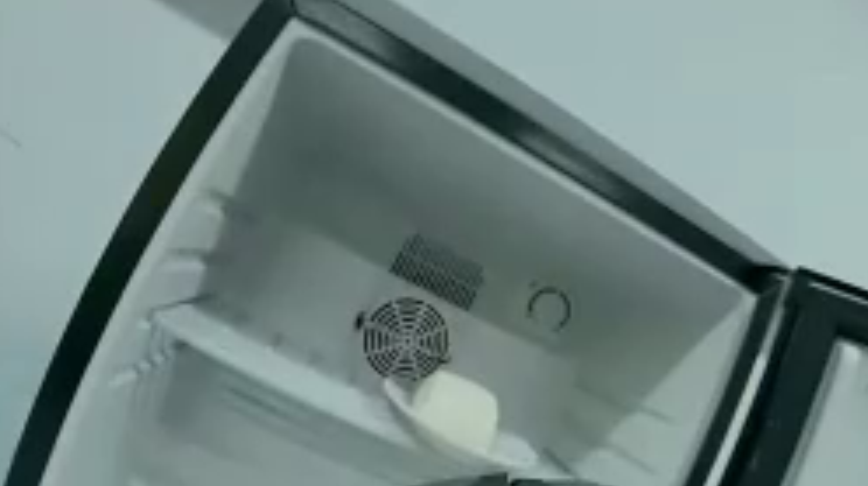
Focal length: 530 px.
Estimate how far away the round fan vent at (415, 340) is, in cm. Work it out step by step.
Real size ≈ 8.1 cm
Opposite edges: (362, 340), (449, 340)
Size in pixels = 449 - 362 = 87 px
Depth = focal length · real size / size in pixels = 530 · 8.1 / 87 = 49.3 cm
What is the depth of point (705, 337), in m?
0.38
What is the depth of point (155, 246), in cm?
25.2
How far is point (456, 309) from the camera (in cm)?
50.3
